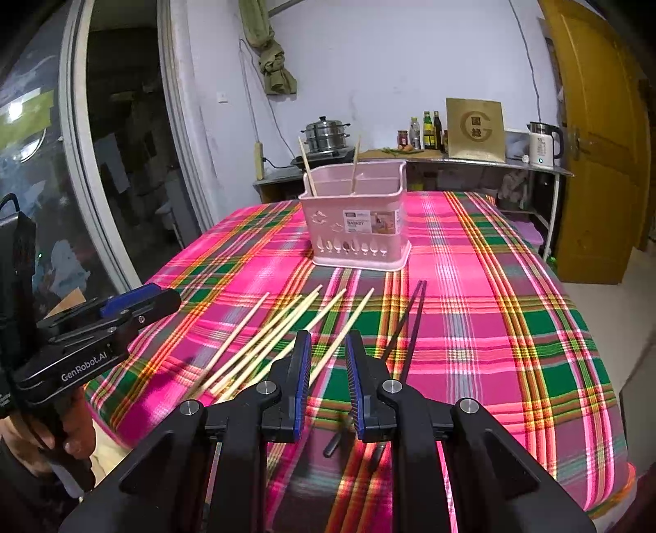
Which is closer: the spot at (384, 153), the spot at (260, 192)? Answer in JSON. Answer: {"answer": "spot at (384, 153)"}
Can you tell if the spot at (286, 68) is more than 50 cm away from the camera? Answer in JSON. Answer: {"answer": true}
Is the spot at (370, 182) at a shallower depth than the spot at (277, 65)? Answer in JSON. Answer: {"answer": true}
The spot at (282, 127) to the spot at (493, 299), how far (cm)? A rough figure will do. Answer in JSON. Answer: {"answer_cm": 186}
am i right that the spot at (282, 127) is further from camera than the spot at (493, 299)
Answer in JSON. Answer: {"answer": true}
how far away is the spot at (260, 192) from the spot at (286, 68)
[cm] A rough figure will do. Answer in JSON. Answer: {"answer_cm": 99}
